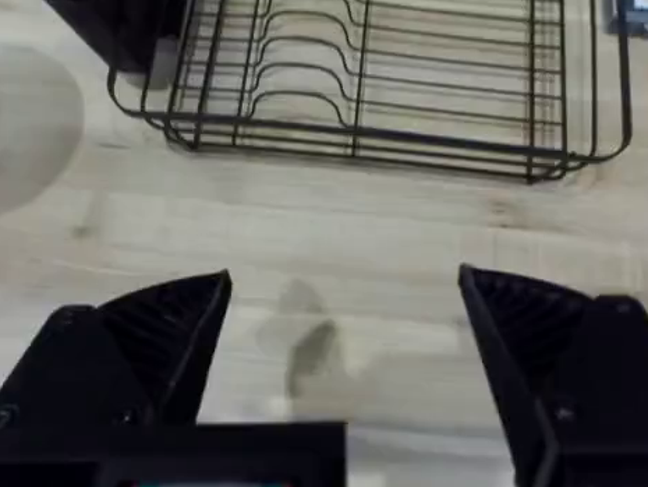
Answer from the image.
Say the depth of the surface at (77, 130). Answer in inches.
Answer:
19.2 in
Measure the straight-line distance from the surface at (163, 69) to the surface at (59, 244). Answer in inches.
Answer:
7.6 in
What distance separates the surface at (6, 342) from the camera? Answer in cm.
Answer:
43.8 cm
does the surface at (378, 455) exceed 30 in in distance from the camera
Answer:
No
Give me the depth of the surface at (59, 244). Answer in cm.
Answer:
45.9 cm
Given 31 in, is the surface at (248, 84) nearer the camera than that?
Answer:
Yes
